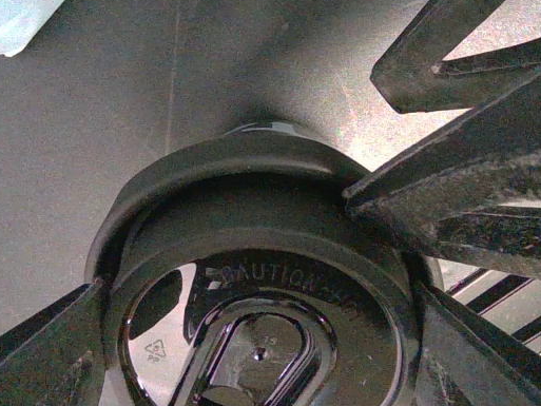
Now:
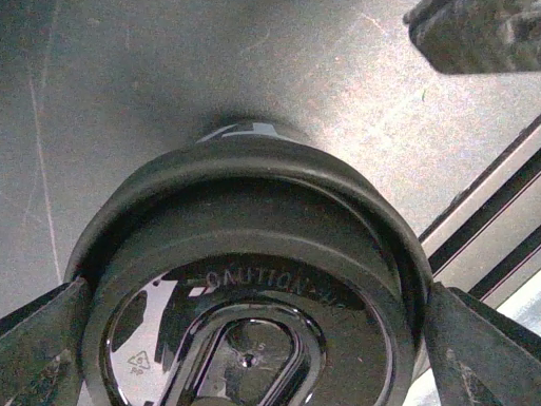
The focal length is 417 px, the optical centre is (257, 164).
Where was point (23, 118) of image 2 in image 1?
[158, 47]
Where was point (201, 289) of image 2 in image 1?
moved
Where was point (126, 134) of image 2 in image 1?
[259, 77]
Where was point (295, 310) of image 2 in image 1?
moved
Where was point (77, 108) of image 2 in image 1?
[215, 43]
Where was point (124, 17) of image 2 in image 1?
out of view
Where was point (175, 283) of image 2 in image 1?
moved
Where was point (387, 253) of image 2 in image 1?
on the gripper
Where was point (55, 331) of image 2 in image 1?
on the gripper
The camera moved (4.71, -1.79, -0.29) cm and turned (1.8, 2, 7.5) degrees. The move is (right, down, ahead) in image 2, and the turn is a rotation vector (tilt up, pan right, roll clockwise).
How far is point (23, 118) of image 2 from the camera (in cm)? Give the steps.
Match in image 1: (158, 47)
Lens distortion: small
Without the rotation = (158, 47) rotated by (-1.8, -2, -7.5) degrees = (130, 75)
Disparity in x = 130 - 23 = 107 px
Pixels from centre = 130 - 257 = -127 px
Depth = (focal length * move right - pixels from centre * move ahead) / disparity = (417 * 4.71 - (-127) * (-0.29)) / 107 = (1964.07 - 36.83) / 107 = 1927.24 / 107 = 18.0 cm
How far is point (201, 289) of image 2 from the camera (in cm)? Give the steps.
Match in image 1: it moved, so can't triangulate
Depth: about 8.5 cm
